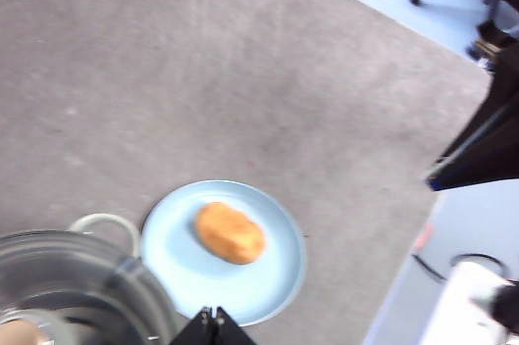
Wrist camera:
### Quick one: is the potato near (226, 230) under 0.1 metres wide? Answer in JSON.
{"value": true}

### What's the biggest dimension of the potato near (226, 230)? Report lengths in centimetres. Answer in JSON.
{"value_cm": 9}

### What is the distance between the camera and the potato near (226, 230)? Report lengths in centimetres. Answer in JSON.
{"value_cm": 53}

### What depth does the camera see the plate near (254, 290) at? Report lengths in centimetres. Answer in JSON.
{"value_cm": 55}

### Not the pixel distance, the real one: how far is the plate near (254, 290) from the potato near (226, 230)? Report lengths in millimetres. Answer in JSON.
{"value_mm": 87}

